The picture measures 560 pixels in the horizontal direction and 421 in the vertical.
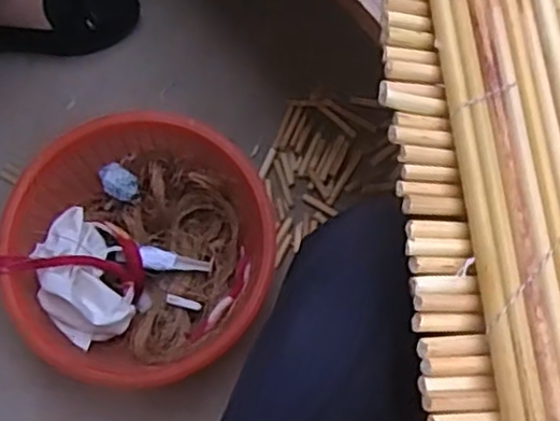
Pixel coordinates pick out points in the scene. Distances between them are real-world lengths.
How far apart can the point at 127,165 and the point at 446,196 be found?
0.515 metres

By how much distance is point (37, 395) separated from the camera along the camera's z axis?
2.510 ft

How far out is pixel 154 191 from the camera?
2.456 ft

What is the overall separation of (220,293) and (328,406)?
424 mm

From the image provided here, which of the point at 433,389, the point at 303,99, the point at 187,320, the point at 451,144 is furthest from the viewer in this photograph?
the point at 303,99

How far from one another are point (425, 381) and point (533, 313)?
0.054 m

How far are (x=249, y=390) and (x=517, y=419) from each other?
13.4 cm

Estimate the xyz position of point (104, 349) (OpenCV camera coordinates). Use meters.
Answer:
(-0.178, 0.141, 0.732)

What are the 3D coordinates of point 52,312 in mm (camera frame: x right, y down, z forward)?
(-227, 102, 718)

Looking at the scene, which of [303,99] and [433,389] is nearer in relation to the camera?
[433,389]

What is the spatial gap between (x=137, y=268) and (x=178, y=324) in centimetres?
7.1

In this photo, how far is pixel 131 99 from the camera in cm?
85.2

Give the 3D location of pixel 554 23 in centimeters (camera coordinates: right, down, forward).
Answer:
(13.5, -9.2, 35.9)

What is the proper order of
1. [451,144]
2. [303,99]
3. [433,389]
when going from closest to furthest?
[433,389] → [451,144] → [303,99]

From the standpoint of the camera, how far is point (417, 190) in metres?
0.319

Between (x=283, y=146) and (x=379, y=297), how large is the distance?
0.495 m

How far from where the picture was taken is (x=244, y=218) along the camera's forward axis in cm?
74.5

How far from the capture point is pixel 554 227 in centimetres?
32.2

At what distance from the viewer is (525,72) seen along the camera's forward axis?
34.4 cm

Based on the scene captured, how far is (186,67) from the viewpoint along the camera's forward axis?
862 mm

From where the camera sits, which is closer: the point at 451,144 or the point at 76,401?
the point at 451,144

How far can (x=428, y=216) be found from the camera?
0.316 m

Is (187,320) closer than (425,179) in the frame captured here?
No
